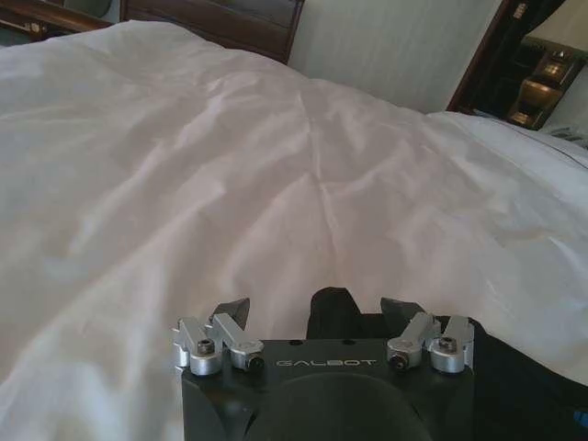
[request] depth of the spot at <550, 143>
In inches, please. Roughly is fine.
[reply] 40 inches
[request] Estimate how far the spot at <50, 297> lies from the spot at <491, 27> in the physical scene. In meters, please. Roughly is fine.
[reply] 3.63 meters
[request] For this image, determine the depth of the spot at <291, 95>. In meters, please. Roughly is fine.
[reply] 0.82 meters
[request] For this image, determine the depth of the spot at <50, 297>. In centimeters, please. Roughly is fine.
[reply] 22 centimeters
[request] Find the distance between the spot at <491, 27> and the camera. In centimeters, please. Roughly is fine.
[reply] 294 centimeters
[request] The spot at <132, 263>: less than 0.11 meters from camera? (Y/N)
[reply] N
